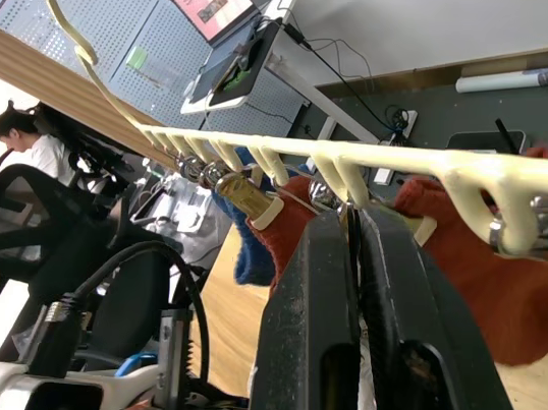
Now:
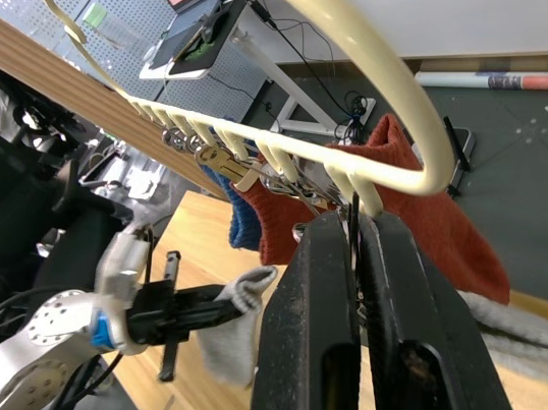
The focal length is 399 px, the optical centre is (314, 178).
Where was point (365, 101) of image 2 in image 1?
[406, 114]
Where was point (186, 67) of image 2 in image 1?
[225, 97]
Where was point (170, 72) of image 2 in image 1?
[210, 104]
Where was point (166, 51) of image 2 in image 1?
[205, 84]
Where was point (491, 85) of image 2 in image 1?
[542, 83]
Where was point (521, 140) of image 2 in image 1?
out of view
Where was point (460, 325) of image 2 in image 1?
on the gripper
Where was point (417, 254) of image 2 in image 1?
on the gripper
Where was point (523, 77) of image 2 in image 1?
out of view
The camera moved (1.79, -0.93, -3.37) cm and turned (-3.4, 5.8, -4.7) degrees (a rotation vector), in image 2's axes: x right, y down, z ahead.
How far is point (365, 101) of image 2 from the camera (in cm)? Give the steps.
In image 1: (406, 114)
Lens distortion: small
With the camera's turn undone = (406, 114) rotated by (3.4, -5.8, 4.7) degrees = (371, 97)
Shift in x = 371 - 365 = 6 px, too small to triangulate
Depth by eye ≈ 140.5 cm
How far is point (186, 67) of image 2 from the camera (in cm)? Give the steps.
In image 1: (225, 97)
Lens distortion: small
With the camera's turn undone = (225, 97) rotated by (3.4, -5.8, 4.7) degrees = (188, 60)
Shift in y = 60 - 67 = -7 px, too small to triangulate
Depth by eye ≈ 113.5 cm
